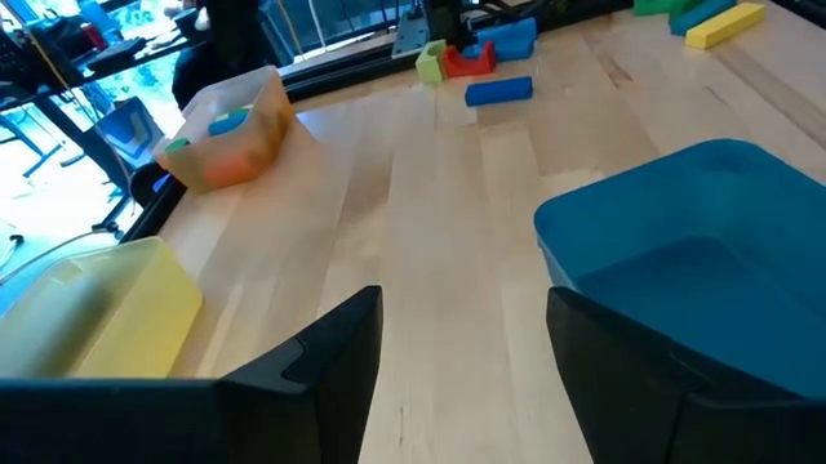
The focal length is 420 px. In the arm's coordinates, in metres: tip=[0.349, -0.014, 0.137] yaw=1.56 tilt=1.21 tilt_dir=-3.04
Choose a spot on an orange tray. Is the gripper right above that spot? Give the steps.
Orange tray: at (239, 129)
Spot straight below the gripper: below the picture
Gap right in the picture ≈ -0.242 m
Gap up in the picture ≈ 0.360 m
Picture right, in the arm's axes = (cos(yaw), sin(yaw)) = (cos(1.56), sin(1.56)) = (0.011, 1.000)
Picture up, in the arm's axes = (-sin(yaw), cos(yaw)) = (-1.000, 0.011)
Move = gap right · picture right + gap up · picture up = -0.242 · (0.011, 1.000) + 0.360 · (-1.000, 0.011) = (-0.363, -0.238) m
Goal = tip + move = (0.349, -0.014) + (-0.363, -0.238) = (-0.014, -0.252) m
Distance to move = √((-0.363)² + (-0.238)²) = 0.434 m
Lined up (within 0.02 m)? 0.434 ≥ 0.02, so no
